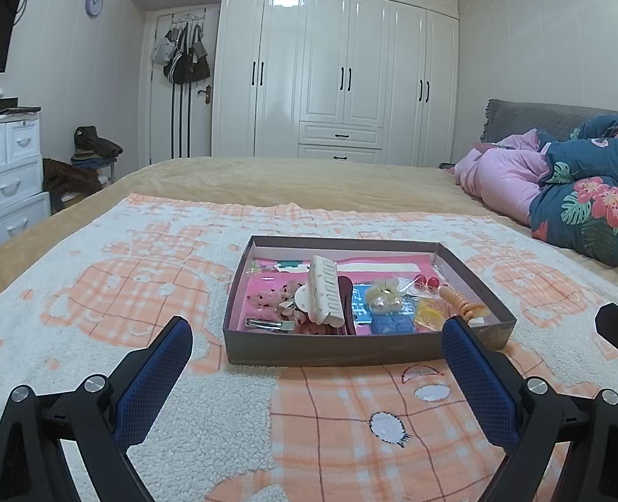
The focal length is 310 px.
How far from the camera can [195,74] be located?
2.644 meters

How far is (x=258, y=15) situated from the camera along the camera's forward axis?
2.139 meters

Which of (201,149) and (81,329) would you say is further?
(201,149)

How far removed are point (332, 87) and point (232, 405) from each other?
9.169ft

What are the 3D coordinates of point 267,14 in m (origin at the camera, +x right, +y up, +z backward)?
(-0.387, 2.120, -2.150)

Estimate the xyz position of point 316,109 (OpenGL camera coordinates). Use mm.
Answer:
(64, 1268, -2561)

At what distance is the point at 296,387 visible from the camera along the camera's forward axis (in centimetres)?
23.8

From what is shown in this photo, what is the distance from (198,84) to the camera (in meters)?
2.745

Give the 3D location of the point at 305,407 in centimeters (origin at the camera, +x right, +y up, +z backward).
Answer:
(-0.4, -12.2, -21.8)

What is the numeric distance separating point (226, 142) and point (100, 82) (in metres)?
1.359

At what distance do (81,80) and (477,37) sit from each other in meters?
3.509

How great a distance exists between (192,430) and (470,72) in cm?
325.7

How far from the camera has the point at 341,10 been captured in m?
2.187

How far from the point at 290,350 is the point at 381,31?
3.043 meters

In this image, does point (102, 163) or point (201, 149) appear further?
point (201, 149)

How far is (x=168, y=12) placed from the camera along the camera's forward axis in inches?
92.86

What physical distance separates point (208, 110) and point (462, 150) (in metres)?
2.631

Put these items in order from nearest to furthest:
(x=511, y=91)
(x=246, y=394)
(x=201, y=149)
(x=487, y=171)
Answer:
(x=246, y=394) < (x=487, y=171) < (x=511, y=91) < (x=201, y=149)

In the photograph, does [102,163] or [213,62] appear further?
[213,62]

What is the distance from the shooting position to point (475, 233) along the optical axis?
2.128ft

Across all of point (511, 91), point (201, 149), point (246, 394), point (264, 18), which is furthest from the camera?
point (201, 149)

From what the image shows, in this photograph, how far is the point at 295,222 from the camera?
61.9cm

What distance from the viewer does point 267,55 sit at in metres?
2.313
